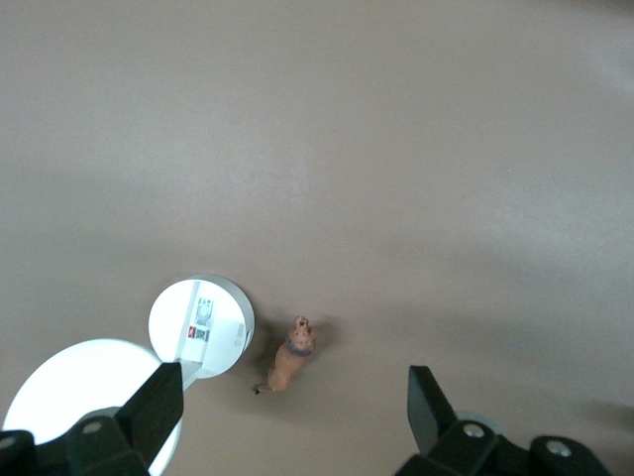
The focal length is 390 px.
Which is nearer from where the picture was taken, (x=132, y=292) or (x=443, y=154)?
(x=443, y=154)

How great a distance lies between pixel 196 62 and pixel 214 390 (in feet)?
1.310

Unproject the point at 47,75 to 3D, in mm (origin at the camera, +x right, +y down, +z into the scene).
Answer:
(-334, -204, 466)

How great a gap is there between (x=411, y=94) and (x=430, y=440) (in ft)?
1.288

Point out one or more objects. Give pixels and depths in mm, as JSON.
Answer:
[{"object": "lion statue", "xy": [290, 356], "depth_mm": 404}]

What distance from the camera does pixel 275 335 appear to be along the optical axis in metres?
0.470

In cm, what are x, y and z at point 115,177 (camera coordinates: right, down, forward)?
(-25.2, -8.0, 47.0)

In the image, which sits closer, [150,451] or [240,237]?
[150,451]

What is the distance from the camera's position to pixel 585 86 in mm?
413

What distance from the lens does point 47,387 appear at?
26.5 cm

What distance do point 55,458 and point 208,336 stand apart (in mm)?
359

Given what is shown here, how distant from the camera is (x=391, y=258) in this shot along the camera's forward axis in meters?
0.449

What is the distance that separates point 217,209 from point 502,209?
331 millimetres

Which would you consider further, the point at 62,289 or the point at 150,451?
the point at 62,289

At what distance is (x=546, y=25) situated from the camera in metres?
0.411

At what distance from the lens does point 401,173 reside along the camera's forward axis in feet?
1.440

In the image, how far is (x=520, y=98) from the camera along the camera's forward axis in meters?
0.420

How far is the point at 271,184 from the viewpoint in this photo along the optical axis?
1.490 feet
